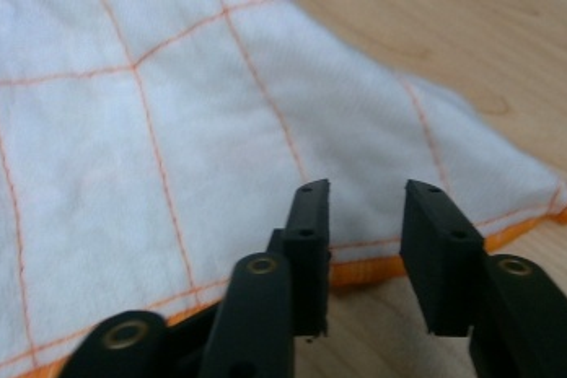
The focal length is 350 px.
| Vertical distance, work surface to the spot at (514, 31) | 0.0 centimeters |
